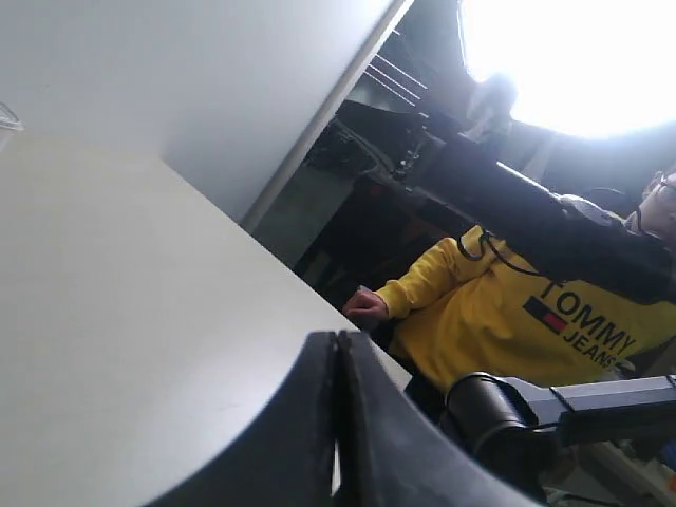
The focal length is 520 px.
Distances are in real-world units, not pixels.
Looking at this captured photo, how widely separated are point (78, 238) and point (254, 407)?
297mm

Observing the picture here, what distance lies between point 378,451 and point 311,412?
1.4cm

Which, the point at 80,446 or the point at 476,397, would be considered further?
the point at 476,397

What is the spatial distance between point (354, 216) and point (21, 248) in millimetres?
2376

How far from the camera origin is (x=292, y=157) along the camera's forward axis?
162.1 cm

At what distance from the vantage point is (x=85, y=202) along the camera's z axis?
73.1cm

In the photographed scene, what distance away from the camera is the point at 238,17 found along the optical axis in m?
1.032

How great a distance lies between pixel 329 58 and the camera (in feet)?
4.656

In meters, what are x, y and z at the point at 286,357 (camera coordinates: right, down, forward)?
(-0.066, 0.171, 0.697)

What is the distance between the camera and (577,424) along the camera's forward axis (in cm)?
49.7

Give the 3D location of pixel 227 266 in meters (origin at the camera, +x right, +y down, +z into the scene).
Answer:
(-0.176, 0.059, 0.843)

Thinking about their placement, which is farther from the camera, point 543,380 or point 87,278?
point 543,380

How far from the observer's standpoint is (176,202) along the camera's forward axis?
3.157 ft

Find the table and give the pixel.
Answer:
(127, 305)

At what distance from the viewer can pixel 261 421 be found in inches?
3.08

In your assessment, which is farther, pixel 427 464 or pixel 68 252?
pixel 68 252

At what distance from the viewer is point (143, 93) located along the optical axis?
96.7 centimetres

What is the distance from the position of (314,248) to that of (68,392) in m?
2.478

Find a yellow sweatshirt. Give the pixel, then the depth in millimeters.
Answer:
(518, 305), 1137 millimeters
